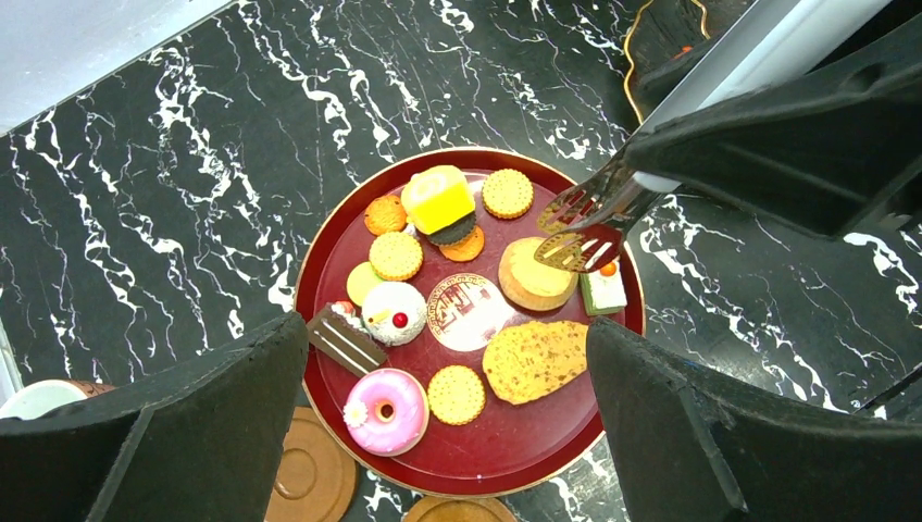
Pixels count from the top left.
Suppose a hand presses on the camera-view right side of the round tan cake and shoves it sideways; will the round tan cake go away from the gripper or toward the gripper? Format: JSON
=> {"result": "toward the gripper"}
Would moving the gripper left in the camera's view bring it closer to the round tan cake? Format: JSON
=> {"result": "no"}
